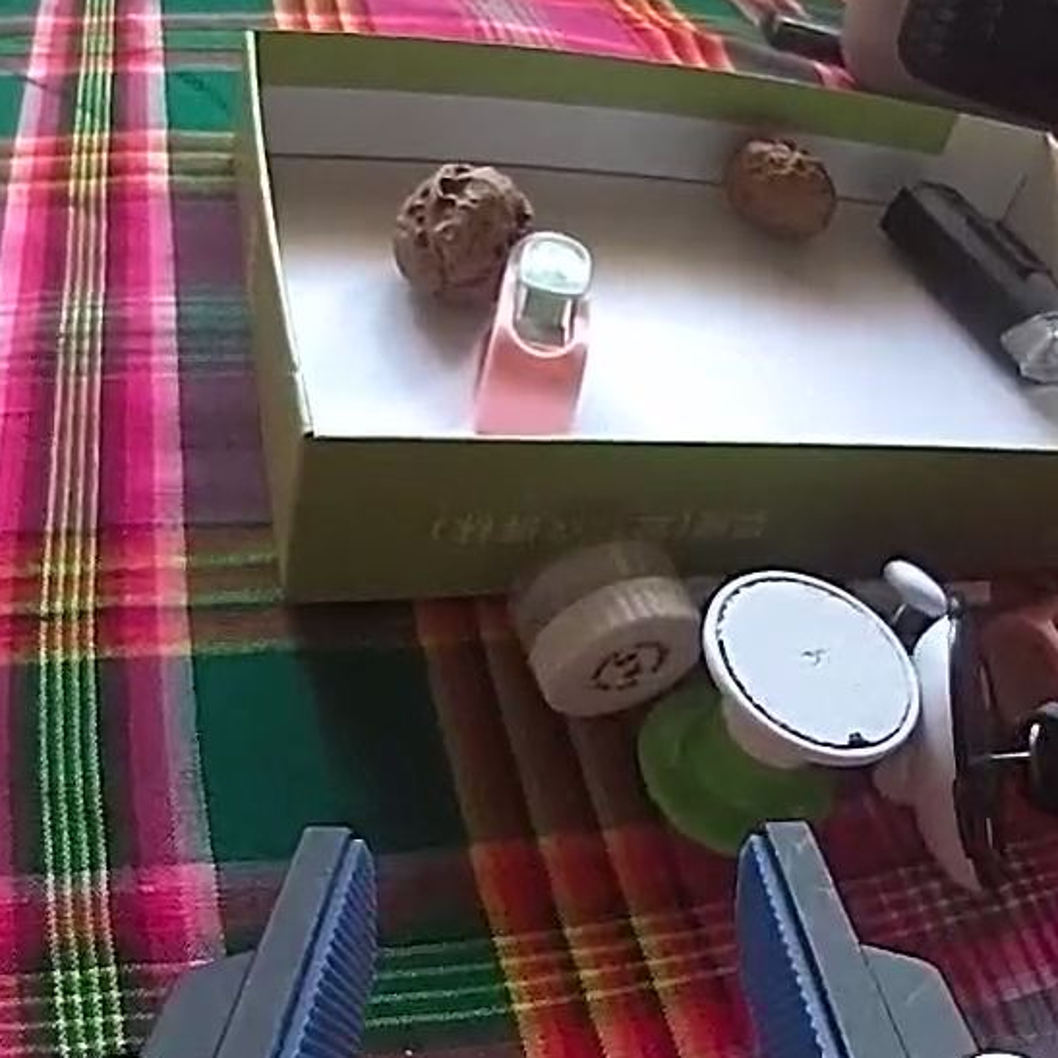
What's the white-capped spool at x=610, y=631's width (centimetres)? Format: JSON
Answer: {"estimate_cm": 2.6}
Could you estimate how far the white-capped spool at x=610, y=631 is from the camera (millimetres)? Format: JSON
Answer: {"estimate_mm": 169}
